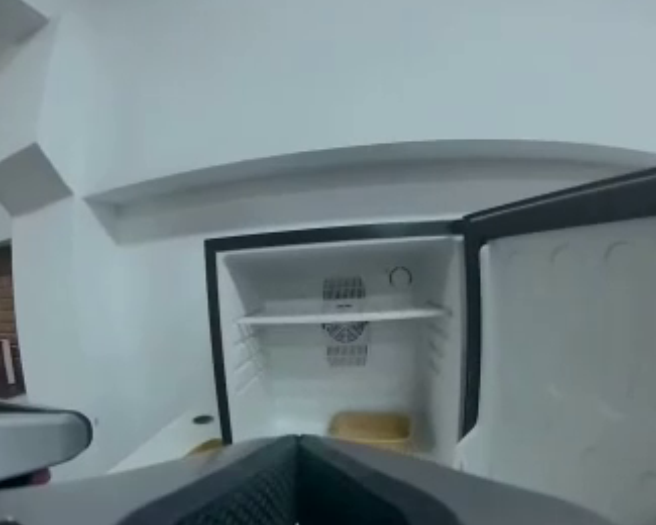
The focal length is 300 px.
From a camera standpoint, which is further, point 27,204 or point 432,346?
point 27,204

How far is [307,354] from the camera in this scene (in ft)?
2.151

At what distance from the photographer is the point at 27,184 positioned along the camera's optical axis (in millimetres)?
734

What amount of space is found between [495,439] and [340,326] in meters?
0.375

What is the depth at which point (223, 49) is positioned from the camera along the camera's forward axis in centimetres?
75.2

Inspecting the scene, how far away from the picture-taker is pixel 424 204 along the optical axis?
0.841m

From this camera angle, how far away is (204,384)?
2.891 feet

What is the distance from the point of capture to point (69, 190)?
30.17 inches

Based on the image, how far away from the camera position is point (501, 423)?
12.69 inches

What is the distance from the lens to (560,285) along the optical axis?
26.0 centimetres

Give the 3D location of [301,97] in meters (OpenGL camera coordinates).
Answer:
(-0.061, 0.416, -0.727)

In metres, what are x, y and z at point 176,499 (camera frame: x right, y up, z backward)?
(-0.034, -0.053, -0.052)

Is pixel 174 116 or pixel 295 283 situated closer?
pixel 295 283

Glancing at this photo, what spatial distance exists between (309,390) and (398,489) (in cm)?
63.6

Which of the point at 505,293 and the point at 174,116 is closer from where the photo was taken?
the point at 505,293

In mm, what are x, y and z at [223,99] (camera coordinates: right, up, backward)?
(-273, 440, -747)

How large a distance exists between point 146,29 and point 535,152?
4.072 feet

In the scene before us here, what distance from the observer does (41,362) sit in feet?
2.556

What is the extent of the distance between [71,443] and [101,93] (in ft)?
3.649

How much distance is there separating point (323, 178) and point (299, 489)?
2.775 feet

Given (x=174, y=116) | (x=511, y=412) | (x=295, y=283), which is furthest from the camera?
(x=174, y=116)

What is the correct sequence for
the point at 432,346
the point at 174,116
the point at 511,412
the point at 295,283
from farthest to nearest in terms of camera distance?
the point at 174,116, the point at 295,283, the point at 432,346, the point at 511,412

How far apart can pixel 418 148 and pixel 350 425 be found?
0.681 m
